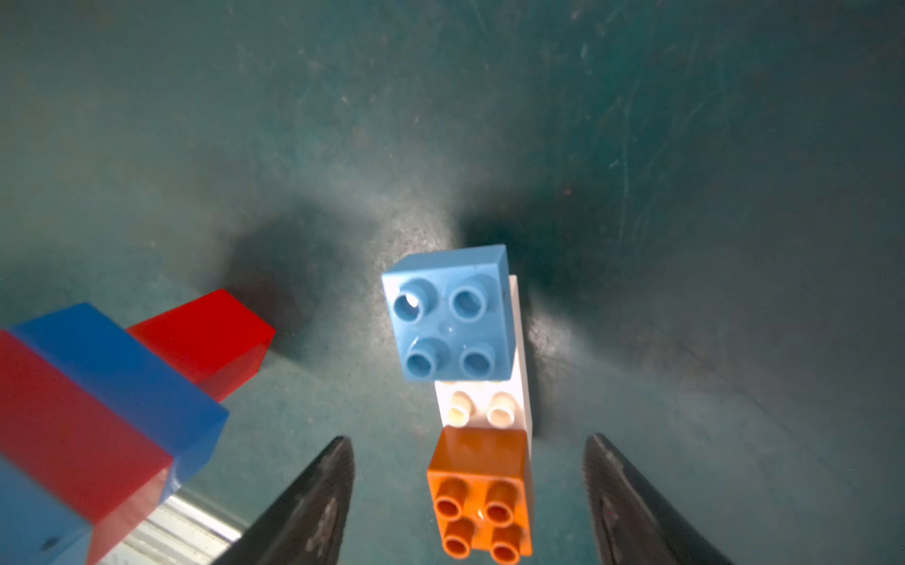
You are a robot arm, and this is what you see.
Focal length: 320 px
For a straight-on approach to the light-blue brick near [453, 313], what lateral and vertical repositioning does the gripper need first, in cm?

0.2 cm to the left and 4.3 cm up

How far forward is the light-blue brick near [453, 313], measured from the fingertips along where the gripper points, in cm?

0.8 cm

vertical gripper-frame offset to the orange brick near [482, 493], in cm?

1.3 cm down

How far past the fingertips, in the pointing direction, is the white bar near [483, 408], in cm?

1.7 cm

